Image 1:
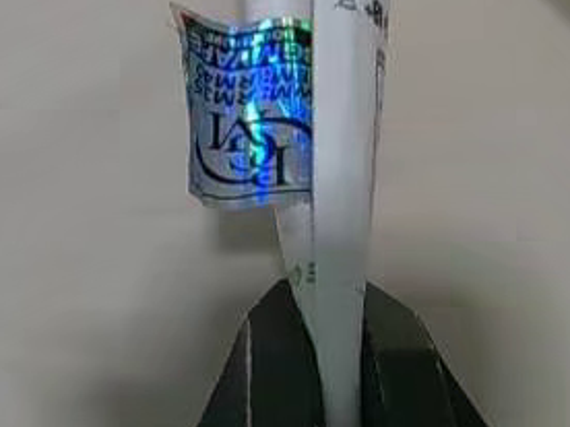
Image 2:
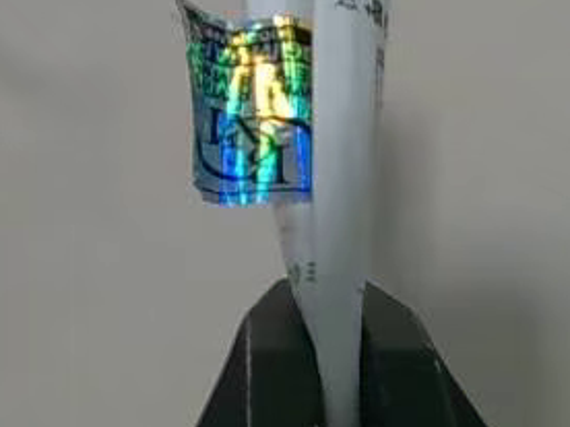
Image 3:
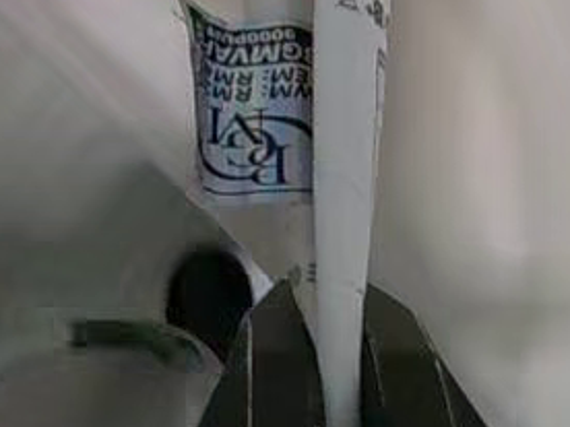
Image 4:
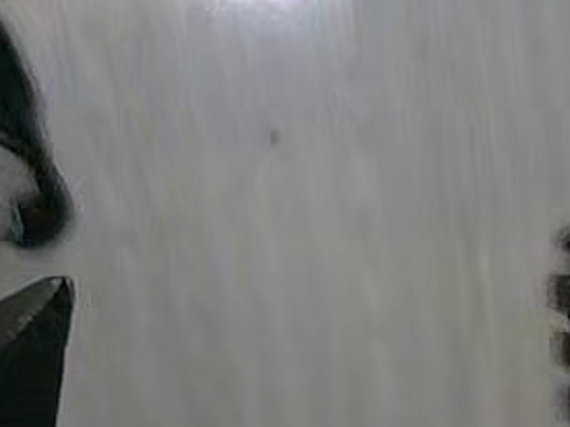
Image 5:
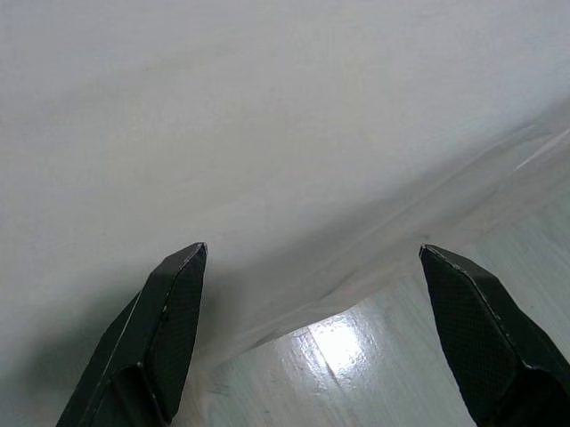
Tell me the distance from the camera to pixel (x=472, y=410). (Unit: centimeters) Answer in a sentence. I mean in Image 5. The camera sees pixel (x=472, y=410) at a depth of 8.1 centimetres.
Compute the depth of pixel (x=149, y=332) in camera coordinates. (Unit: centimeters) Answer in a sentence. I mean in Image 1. The scene depth at pixel (x=149, y=332) is 12.8 centimetres.
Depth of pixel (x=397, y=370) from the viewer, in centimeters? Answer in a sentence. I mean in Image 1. The photo places pixel (x=397, y=370) at a depth of 7.8 centimetres.
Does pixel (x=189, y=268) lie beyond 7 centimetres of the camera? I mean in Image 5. Yes.
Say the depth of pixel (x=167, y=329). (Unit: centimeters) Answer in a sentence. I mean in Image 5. The distance from the camera to pixel (x=167, y=329) comes out to 7.6 centimetres.
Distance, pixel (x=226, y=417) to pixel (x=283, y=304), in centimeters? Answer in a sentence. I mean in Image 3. Measured point to point, pixel (x=226, y=417) and pixel (x=283, y=304) are 2.3 centimetres apart.
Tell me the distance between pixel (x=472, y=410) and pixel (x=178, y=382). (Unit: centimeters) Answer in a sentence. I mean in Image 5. Measured point to point, pixel (x=472, y=410) and pixel (x=178, y=382) are 6.6 centimetres apart.
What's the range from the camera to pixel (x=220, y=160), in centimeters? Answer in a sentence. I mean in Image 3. Relative to the camera, pixel (x=220, y=160) sits at a depth of 10.7 centimetres.
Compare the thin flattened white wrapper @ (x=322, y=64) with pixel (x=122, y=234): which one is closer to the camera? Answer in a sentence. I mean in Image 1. Measured from the camera, the closer of the thin flattened white wrapper @ (x=322, y=64) and pixel (x=122, y=234) is the thin flattened white wrapper @ (x=322, y=64).
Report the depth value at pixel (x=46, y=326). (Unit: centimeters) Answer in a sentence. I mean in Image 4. The range from the camera to pixel (x=46, y=326) is 10.2 centimetres.
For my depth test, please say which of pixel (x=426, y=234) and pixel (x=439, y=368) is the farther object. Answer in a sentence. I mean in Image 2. Of the two, pixel (x=426, y=234) and pixel (x=439, y=368), the farther is pixel (x=426, y=234).
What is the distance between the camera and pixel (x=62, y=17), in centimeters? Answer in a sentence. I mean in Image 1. Pixel (x=62, y=17) lies at roughly 16.3 centimetres from the camera.
